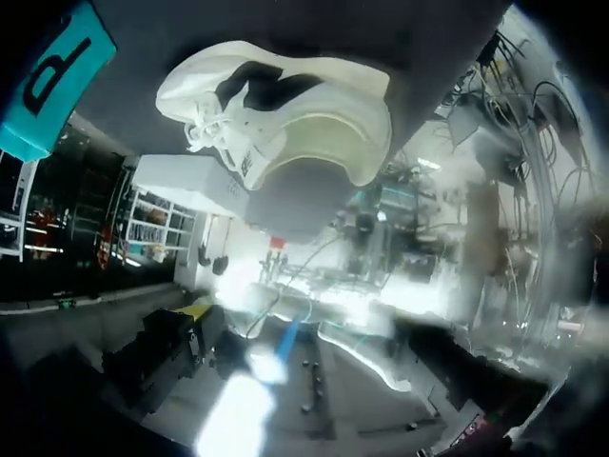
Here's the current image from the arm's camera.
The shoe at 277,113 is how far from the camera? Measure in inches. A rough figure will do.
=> 6
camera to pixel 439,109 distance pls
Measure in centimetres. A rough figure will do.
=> 71
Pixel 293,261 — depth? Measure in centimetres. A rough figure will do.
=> 440
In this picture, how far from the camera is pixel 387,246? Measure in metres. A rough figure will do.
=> 2.10
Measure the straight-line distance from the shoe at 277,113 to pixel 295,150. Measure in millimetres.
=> 36
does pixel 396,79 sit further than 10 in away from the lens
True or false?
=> False.
